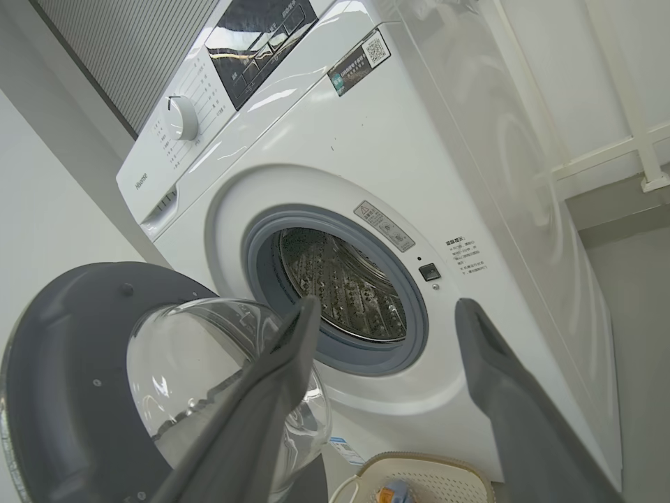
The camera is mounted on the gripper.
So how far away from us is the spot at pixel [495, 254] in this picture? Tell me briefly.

Around 33.4 cm.

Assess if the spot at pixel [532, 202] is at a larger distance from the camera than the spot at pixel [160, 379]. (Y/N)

Y

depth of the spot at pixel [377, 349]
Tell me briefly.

56.9 cm from the camera.

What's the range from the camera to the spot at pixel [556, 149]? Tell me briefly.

About 94.9 cm.

